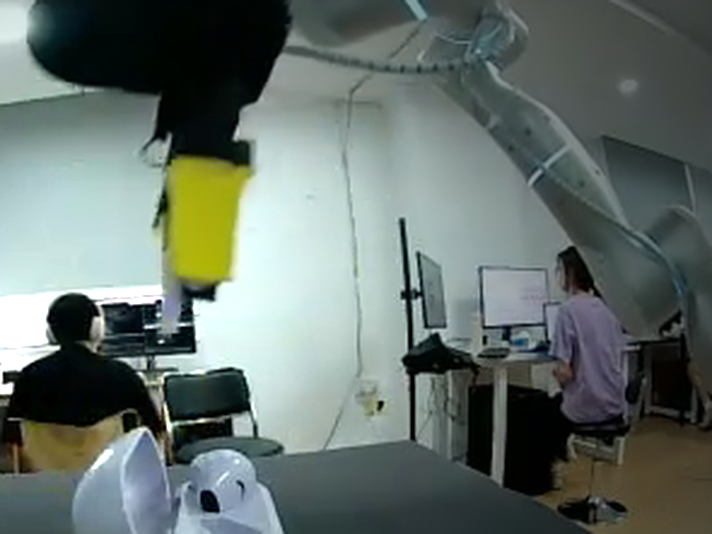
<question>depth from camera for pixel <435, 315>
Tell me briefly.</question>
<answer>I'd estimate 2.48m.</answer>
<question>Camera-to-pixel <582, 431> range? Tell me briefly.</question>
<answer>Pixel <582, 431> sits about 2.07m away.</answer>
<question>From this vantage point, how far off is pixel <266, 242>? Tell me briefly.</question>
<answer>About 3.02m.</answer>
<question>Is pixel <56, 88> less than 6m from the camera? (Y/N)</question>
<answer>Y</answer>
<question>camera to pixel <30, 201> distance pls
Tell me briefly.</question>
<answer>Roughly 2.58m from the viewpoint.</answer>
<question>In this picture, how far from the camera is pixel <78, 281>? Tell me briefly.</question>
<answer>Its depth is about 2.62m.</answer>
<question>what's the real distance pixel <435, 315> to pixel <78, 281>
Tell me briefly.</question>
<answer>1.99m</answer>
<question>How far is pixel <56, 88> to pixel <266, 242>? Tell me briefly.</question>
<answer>Best guess: 1.64m.</answer>
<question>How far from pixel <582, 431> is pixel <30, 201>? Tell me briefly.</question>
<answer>About 3.21m apart.</answer>
